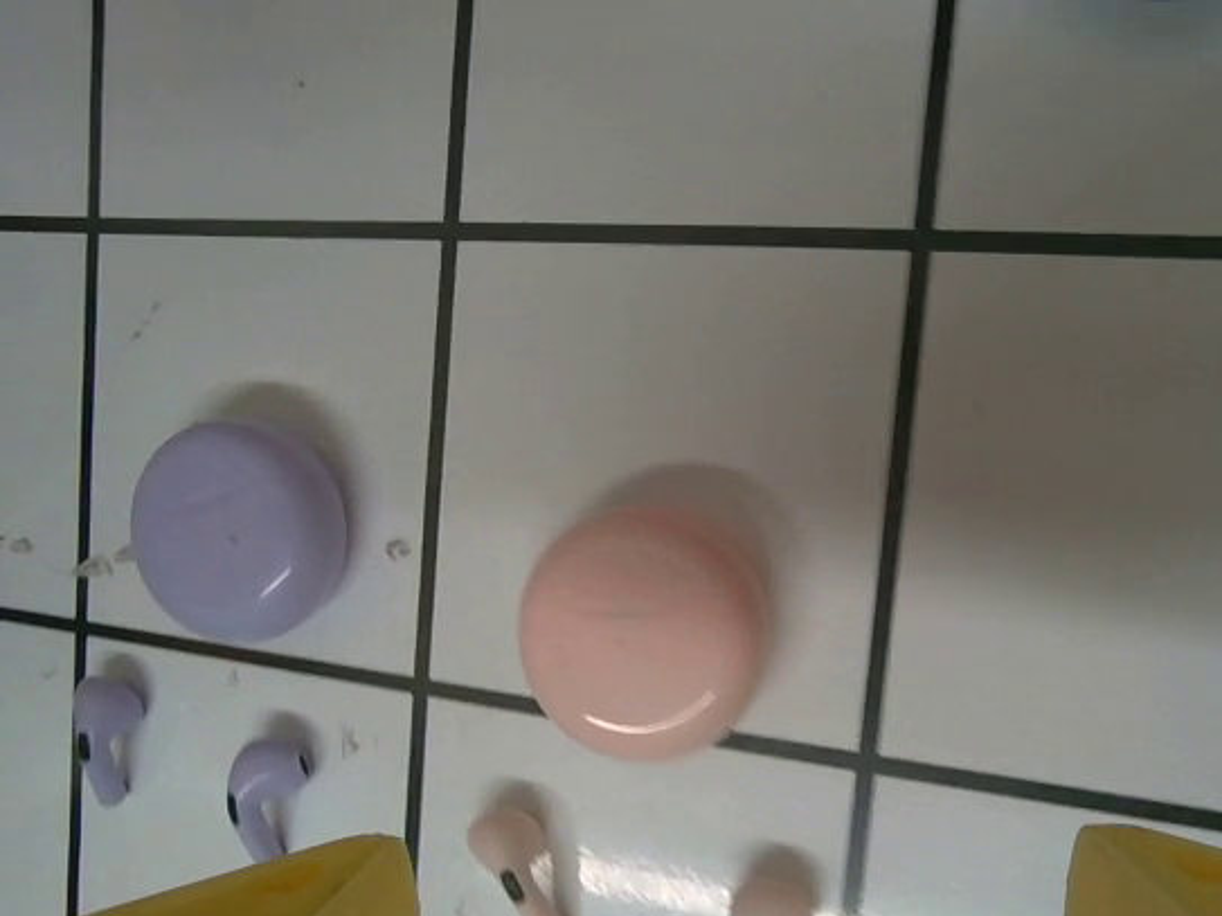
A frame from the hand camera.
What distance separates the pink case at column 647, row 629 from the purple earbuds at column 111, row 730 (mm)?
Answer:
About 147 mm apart.
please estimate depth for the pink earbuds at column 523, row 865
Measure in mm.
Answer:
I'd say 187 mm.
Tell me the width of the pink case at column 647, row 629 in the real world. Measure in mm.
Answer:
Roughly 49 mm.
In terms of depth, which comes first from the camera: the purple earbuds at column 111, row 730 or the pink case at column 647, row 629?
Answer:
The nearer one is the pink case.
